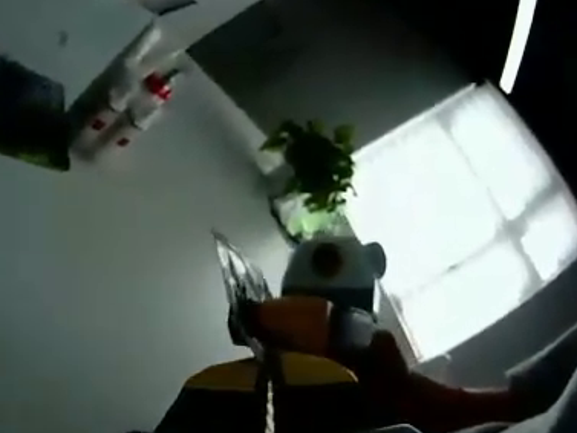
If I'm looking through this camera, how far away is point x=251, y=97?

312.5 cm

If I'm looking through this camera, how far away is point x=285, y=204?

114.0 cm

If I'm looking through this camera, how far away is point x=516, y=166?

227.1 cm

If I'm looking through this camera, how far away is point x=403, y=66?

273.7 cm

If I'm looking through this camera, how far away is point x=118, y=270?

32.3 cm

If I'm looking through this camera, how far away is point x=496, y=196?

229.5 cm

